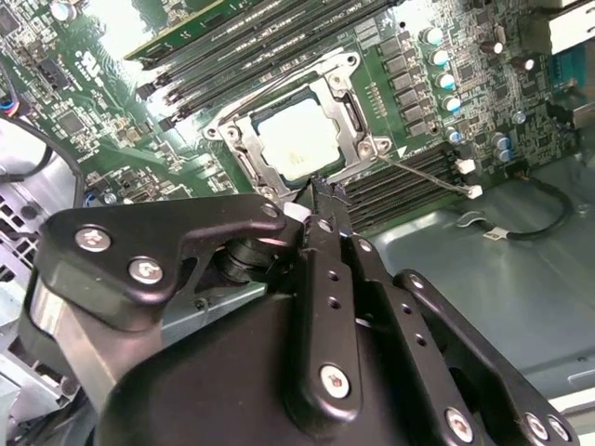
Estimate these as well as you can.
Of the point at (429,406) and the point at (424,85), which one is farther from the camera? The point at (424,85) lies farther out.
Answer this for the image: the point at (330,176) closer to the camera than the point at (571,245)? No.
Please determine how far apart the point at (330,176) and the point at (424,85) are. In millimeters, please. No need to be exact. Approximately 78 mm.
which is deeper the point at (470,378) or the point at (102,166) The point at (102,166) lies farther out.
Estimate the distance between the camera and the point at (372,91). In millimeters, please. No need to be exact. About 218 mm from the camera.
